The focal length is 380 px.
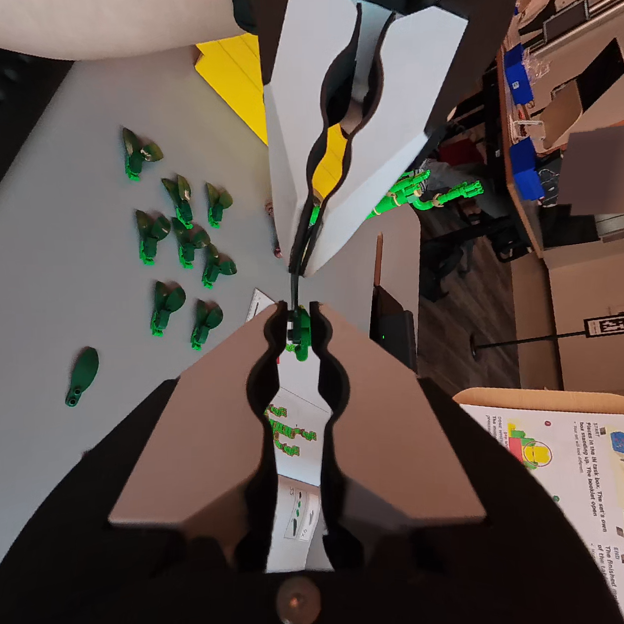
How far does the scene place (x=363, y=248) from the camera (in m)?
0.688

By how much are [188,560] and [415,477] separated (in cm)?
4.2

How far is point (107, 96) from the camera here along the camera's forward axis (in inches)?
14.32

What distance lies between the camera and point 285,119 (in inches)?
5.38

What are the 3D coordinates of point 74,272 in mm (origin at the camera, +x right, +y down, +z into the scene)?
(-192, -31, 305)

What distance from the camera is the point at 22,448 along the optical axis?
253 millimetres

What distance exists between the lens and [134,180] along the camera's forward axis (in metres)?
0.361

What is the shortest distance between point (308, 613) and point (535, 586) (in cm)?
3.3

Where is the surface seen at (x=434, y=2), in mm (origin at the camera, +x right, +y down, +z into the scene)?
(43, -108, 141)

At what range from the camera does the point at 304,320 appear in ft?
0.466

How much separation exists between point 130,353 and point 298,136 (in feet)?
0.860

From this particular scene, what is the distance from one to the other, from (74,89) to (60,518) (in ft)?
1.296

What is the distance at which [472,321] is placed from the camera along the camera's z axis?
3466 millimetres

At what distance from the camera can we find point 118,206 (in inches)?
13.69

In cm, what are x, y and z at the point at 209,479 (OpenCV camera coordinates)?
(-1.9, 3.1, 6.8)

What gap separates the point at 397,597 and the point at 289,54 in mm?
156

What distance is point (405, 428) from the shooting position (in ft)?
0.263

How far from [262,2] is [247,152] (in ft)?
1.247
